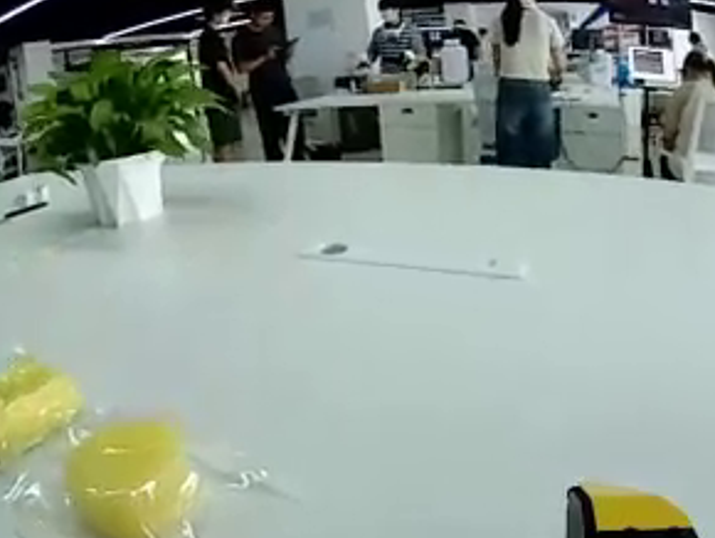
The camera sees the rectangular block located at (13, 405) at a depth of 31.6cm.
Seen from the camera, the thin flat strip located at (415, 260) lies at a depth of 66.7cm.
From the viewpoint of this photo, the table located at (454, 428) is 35.1cm away.
The distance from the camera to the round block located at (129, 477) is 24.8cm.
As the crow flies, the thin flat strip located at (415, 260) to the plant located at (112, 132) is 55.6cm.
Between the table located at (454, 428) and the rectangular block located at (13, 405), the distance is 32.4cm.
